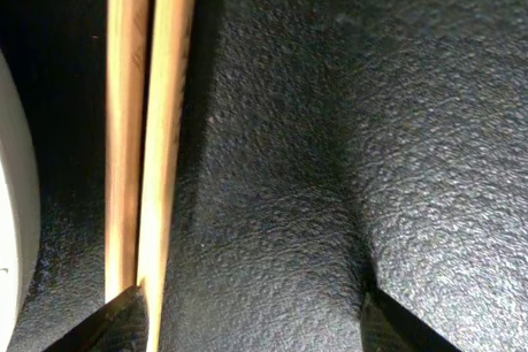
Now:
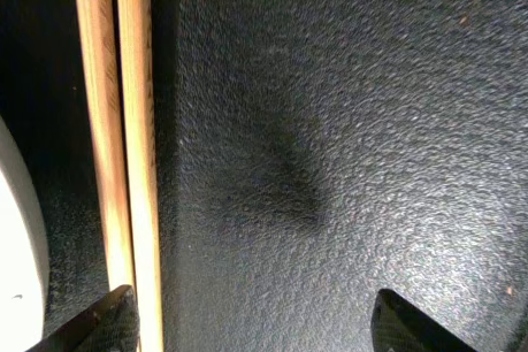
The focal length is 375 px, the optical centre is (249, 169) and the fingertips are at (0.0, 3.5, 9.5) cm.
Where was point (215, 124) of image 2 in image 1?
[255, 104]
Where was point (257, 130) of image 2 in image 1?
[305, 118]
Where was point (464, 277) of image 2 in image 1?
out of view
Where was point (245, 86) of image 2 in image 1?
[299, 61]
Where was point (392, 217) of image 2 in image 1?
[455, 251]
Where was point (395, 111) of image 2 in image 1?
[485, 118]
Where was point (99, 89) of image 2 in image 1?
[123, 37]
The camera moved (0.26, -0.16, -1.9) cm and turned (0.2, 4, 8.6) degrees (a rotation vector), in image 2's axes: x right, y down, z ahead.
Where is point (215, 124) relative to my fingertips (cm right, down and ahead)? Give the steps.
In image 1: (255, 104)
Lens distortion: small
Without the rotation = (255, 104) rotated by (-0.2, -4, -8.6) degrees = (219, 107)
Parallax in y = 107 - 124 = -17 px
Pixels from centre = 107 - 169 = -62 px
Depth = (focal length * move down - pixels from centre * move ahead) / parallax = (375 * (-0.16) - (-62) * (-1.9)) / (-17) = (-60 - 117.8) / (-17) = -177.8 / (-17) = 10.5 cm
Right of the camera = (x - centre x) * depth / focal length = (215 - 249) * 10.5 / 375 = -1.0 cm
Down from the camera = (y - centre y) * depth / focal length = (124 - 169) * 10.5 / 375 = -1.3 cm
Offset = (right, down, depth) - fingertips = (-1.0, -1.3, 10.5) - (0.0, 3.5, 9.5) = (-1.0, -4.8, 1.0) cm
Between the fingers? no
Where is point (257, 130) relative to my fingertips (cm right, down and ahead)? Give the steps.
In image 1: (305, 118)
Lens distortion: small
Without the rotation = (305, 118) rotated by (-0.2, -4, -8.6) degrees = (270, 114)
Parallax in y = 114 - 130 = -16 px
Pixels from centre = 114 - 169 = -55 px
Depth = (focal length * move down - pixels from centre * move ahead) / parallax = (375 * (-0.16) - (-55) * (-1.9)) / (-16) = (-60 - 104.5) / (-16) = -164.5 / (-16) = 10.3 cm
Right of the camera = (x - centre x) * depth / focal length = (257 - 249) * 10.3 / 375 = 0.2 cm
Down from the camera = (y - centre y) * depth / focal length = (130 - 169) * 10.3 / 375 = -1.1 cm
Offset = (right, down, depth) - fingertips = (0.2, -1.1, 10.3) - (0.0, 3.5, 9.5) = (0.2, -4.6, 0.8) cm
Between the fingers? no
